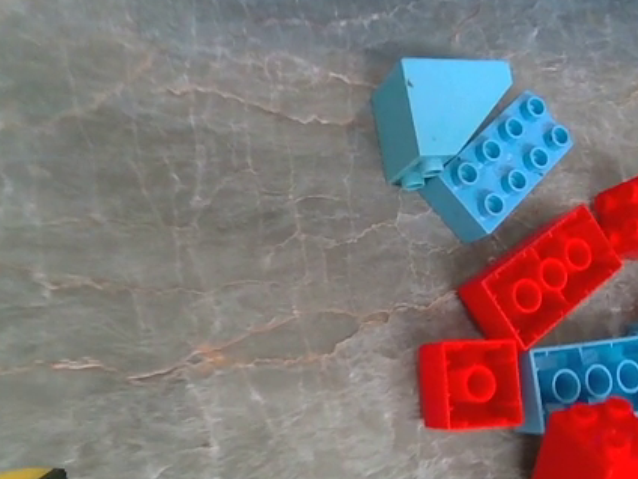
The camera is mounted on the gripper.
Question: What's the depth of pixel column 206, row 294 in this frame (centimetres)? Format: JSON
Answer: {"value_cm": 21.3}

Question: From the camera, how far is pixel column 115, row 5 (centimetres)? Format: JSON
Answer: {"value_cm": 23.0}

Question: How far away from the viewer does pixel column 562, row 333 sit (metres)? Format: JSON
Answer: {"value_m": 0.250}

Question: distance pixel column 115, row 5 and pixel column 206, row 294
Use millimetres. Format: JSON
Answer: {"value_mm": 114}

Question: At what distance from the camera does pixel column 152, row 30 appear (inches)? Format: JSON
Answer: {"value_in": 9.1}

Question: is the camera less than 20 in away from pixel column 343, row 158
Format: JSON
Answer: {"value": true}

